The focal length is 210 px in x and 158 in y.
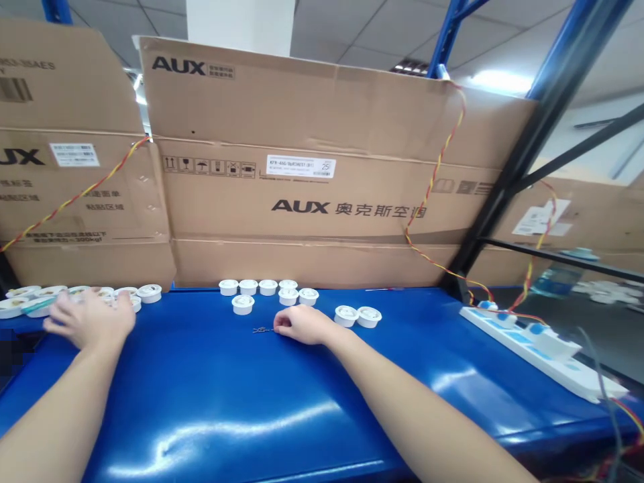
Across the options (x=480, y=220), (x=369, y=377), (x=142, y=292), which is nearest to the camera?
(x=369, y=377)

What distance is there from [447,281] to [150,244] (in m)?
0.827

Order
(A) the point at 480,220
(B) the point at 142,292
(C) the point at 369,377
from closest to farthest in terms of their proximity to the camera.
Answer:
(C) the point at 369,377 < (B) the point at 142,292 < (A) the point at 480,220

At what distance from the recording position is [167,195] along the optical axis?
1.298 feet

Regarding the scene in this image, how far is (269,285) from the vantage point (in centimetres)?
54.1

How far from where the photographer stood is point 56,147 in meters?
0.291

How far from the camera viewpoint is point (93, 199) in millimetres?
340

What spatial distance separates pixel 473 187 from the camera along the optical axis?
612 mm

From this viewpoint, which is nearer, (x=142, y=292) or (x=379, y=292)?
(x=142, y=292)

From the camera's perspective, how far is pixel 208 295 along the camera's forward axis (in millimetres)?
501

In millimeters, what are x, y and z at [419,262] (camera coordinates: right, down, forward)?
(270, 79, 683)

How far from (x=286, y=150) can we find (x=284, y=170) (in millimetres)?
49

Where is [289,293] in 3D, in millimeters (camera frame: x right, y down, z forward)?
(-81, 166, 509)

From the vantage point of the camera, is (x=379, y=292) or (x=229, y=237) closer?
(x=229, y=237)

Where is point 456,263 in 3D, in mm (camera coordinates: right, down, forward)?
(382, 86, 720)

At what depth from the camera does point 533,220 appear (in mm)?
746

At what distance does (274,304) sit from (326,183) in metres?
0.395

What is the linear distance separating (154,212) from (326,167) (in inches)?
15.23

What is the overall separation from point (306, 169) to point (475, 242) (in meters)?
0.534

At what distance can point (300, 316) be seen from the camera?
0.382 metres

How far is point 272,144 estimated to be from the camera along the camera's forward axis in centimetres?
40.7

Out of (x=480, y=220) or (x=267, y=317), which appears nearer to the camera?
(x=267, y=317)

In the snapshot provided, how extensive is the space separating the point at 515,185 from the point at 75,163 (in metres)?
0.949
